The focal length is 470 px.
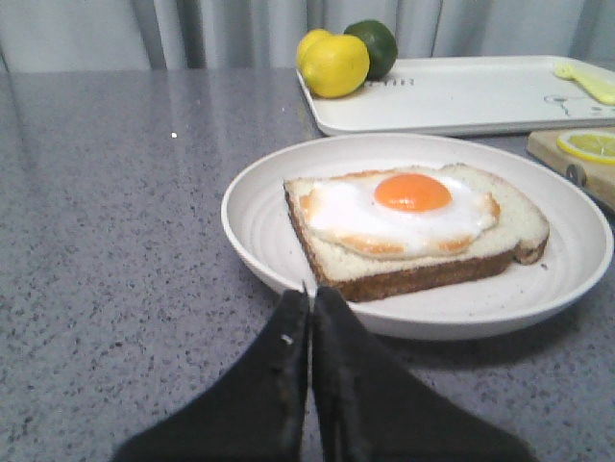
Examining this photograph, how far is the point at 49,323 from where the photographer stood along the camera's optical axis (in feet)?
0.704

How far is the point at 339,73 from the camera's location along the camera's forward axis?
19.43 inches

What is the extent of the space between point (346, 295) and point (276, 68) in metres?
0.508

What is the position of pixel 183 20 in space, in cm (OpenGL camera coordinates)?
(-17.6, 26.5, -66.7)

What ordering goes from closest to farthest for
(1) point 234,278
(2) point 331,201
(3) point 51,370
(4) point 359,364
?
(4) point 359,364 → (3) point 51,370 → (1) point 234,278 → (2) point 331,201

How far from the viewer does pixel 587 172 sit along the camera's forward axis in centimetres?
32.1

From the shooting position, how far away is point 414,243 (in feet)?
0.761

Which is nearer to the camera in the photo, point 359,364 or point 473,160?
point 359,364

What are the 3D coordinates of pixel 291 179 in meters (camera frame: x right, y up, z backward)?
(-0.011, 0.019, -0.299)

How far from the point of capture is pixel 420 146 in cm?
34.0

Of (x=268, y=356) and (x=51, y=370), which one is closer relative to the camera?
(x=268, y=356)

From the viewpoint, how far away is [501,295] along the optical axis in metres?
0.230

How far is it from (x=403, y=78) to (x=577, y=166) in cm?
31.3

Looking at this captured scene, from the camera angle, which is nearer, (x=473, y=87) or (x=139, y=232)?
(x=139, y=232)

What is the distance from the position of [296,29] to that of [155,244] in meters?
0.491

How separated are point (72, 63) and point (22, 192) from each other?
0.395 meters

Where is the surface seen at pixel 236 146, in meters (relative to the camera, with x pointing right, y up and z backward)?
(-0.062, 0.054, -0.408)

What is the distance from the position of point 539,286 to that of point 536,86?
413 millimetres

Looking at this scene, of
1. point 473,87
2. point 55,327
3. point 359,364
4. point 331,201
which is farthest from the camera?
point 473,87

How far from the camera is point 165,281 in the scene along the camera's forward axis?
241 mm

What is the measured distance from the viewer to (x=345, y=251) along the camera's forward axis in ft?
0.781

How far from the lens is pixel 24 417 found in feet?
0.564

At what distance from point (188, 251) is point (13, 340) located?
0.091 meters
